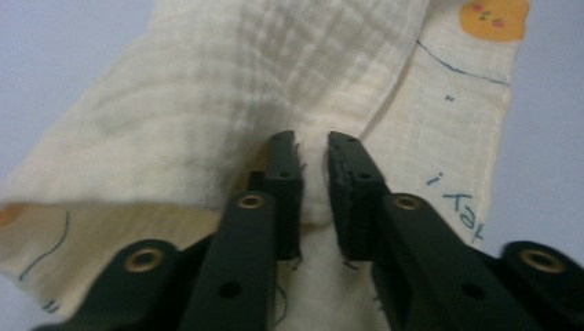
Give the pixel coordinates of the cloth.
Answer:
[227,90]

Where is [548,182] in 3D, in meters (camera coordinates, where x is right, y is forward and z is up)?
(0.104, 0.119, -0.007)

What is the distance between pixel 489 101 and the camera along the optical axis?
13.2 cm

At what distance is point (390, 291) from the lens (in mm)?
71

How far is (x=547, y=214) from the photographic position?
0.114 meters

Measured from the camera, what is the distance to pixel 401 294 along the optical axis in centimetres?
6.8

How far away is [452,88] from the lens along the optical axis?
137mm

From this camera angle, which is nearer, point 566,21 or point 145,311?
point 145,311

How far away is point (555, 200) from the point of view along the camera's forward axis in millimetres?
115

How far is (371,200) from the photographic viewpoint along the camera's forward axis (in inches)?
3.11

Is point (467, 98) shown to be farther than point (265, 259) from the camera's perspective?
Yes

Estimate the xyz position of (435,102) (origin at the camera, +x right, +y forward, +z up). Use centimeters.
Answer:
(6.5, 13.3, 2.8)

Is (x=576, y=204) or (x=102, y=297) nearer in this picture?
(x=102, y=297)

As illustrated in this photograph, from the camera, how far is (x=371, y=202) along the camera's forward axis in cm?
7.9

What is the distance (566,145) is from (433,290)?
0.399 feet

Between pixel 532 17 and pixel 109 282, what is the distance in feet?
0.740

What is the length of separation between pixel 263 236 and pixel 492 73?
0.140m

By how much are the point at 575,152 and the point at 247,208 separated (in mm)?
139
